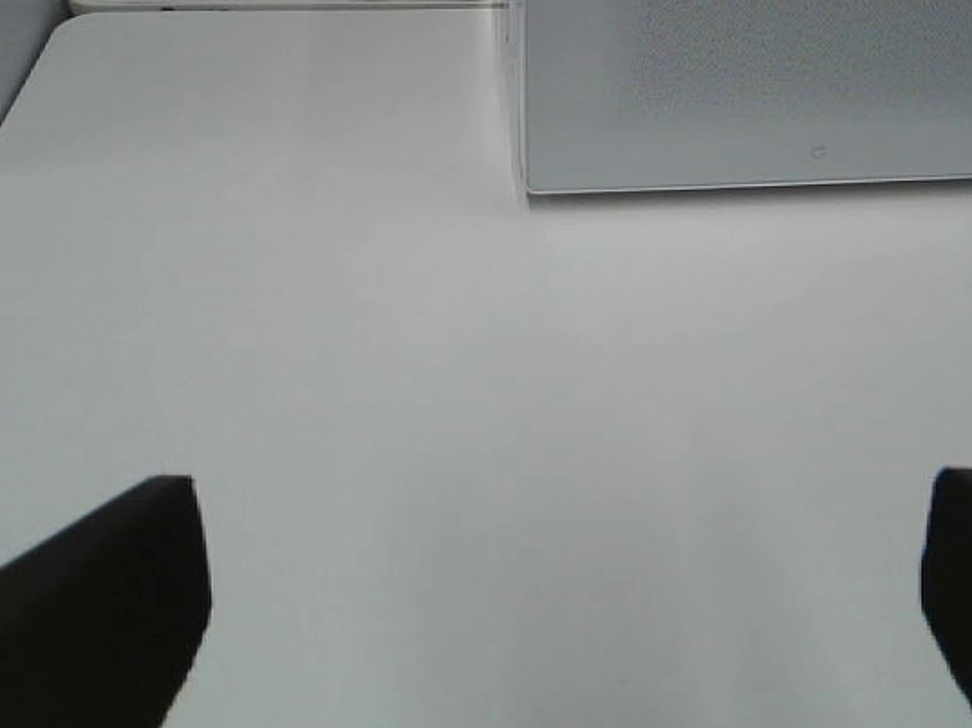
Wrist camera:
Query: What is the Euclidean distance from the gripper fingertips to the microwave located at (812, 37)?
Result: Close to 0.397 m.
